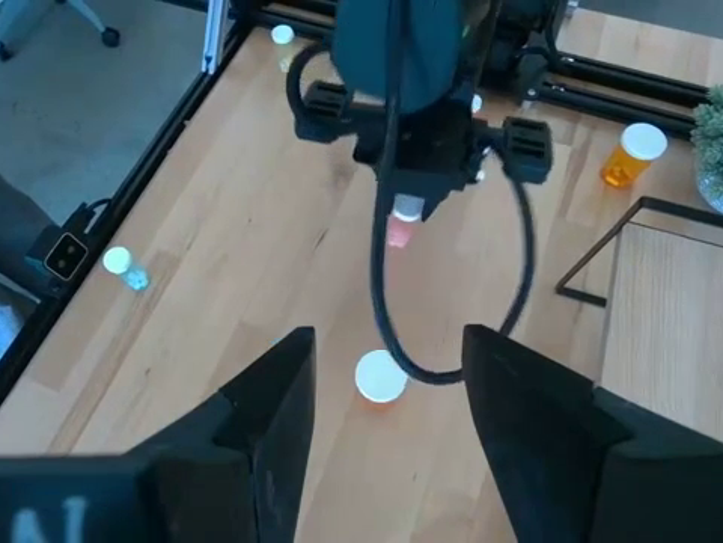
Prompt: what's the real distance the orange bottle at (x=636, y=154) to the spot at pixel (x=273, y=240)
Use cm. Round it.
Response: approximately 41cm

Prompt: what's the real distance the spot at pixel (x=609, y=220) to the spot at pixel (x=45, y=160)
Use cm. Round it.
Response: approximately 175cm

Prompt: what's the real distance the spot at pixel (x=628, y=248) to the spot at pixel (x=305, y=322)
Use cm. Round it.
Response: approximately 31cm

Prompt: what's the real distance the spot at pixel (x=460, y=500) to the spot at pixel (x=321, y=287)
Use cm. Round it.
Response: approximately 25cm

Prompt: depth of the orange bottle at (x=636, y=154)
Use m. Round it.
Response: approximately 0.53m

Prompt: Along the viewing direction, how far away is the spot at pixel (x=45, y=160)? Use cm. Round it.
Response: approximately 162cm

